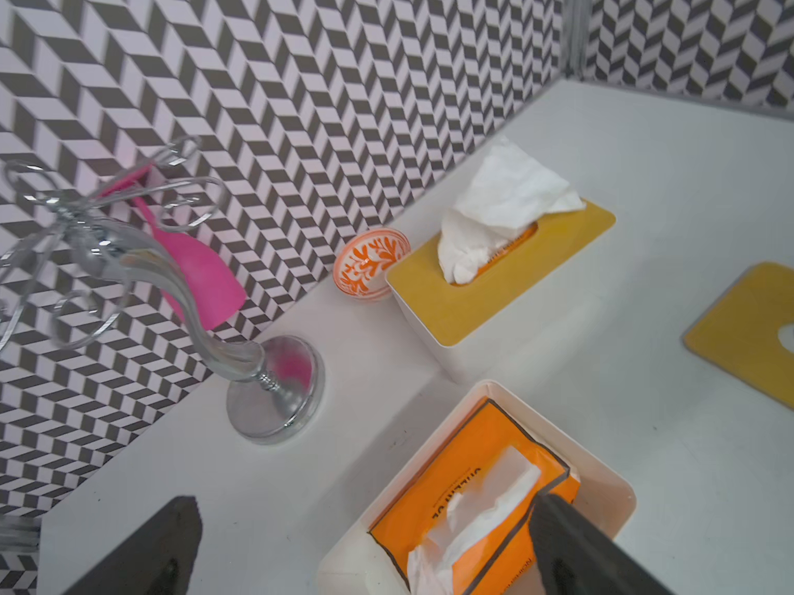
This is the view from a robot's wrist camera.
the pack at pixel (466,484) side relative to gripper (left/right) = right
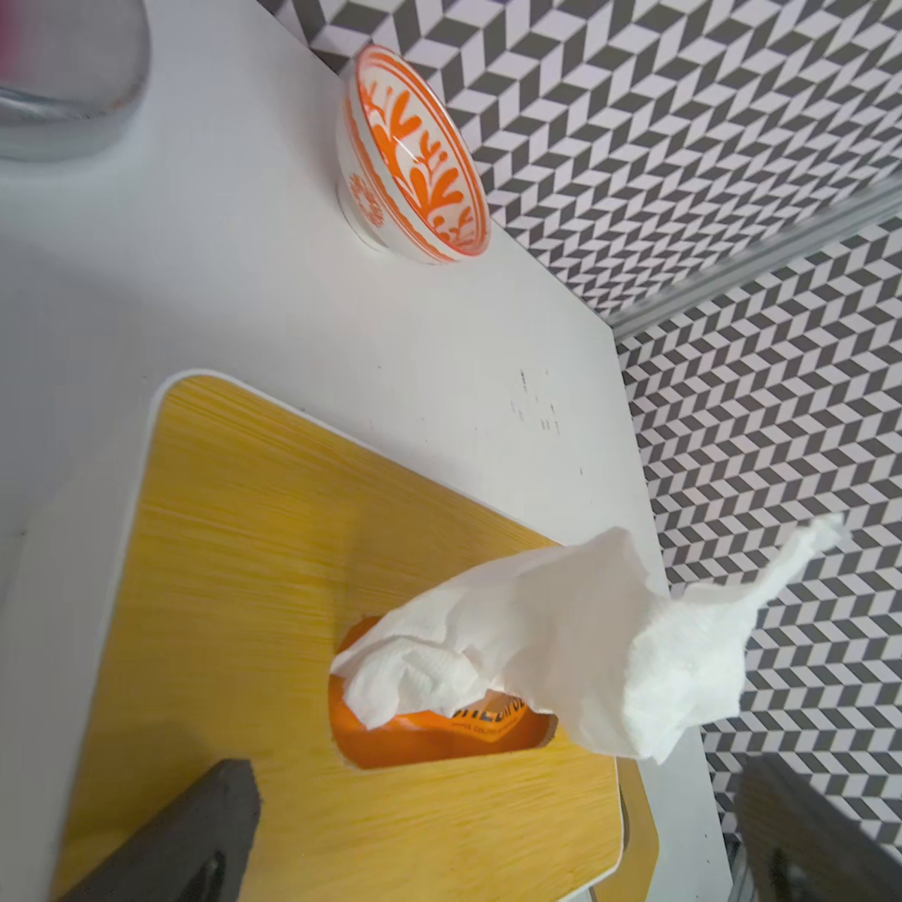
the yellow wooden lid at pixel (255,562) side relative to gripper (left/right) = left
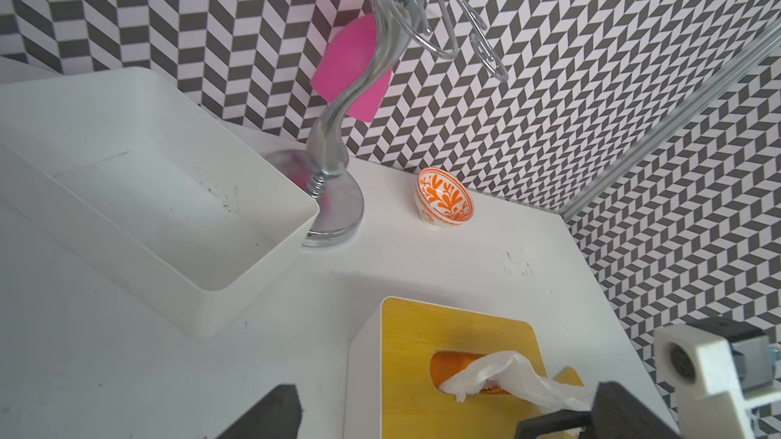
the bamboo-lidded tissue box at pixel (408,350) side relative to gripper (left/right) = left
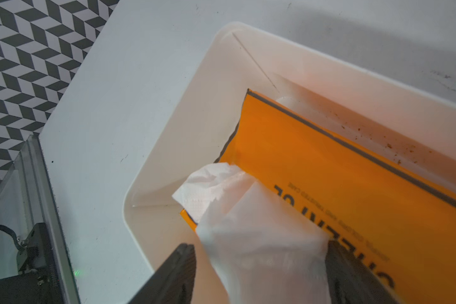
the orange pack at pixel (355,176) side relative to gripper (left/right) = right
